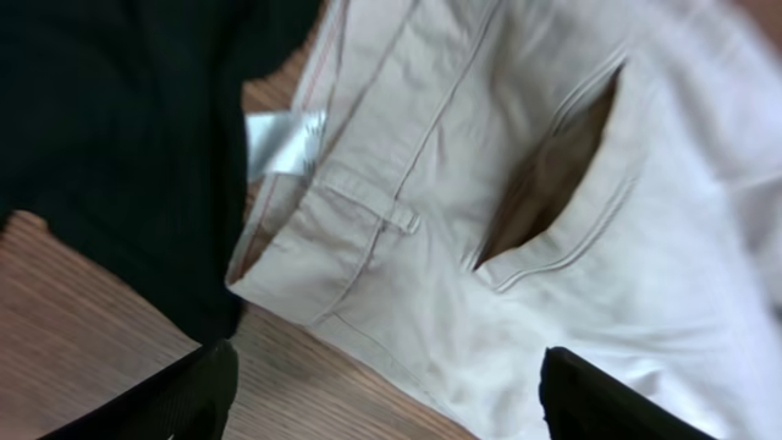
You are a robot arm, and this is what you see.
If a wiper moved leftward across the whole photo, which would it pass later, the waistband seen at x=110, y=135 or the small white label seen at x=284, y=143?
=> the waistband
Someone named the side of the waistband seen at x=110, y=135 that the small white label seen at x=284, y=143 is on and got it right. Which side did they name, left or right?
=> right
